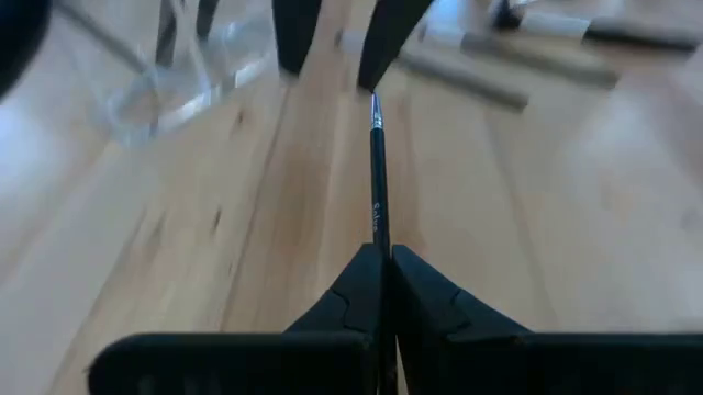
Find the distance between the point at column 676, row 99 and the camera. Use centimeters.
roughly 21.9 centimeters
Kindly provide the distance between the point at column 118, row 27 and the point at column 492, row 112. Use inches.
roughly 12.7 inches
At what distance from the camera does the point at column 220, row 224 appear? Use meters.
roughly 0.165 meters
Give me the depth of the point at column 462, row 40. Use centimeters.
roughly 27.4 centimeters
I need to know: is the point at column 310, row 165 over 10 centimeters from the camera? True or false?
true
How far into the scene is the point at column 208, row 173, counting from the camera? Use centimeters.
roughly 18.7 centimeters
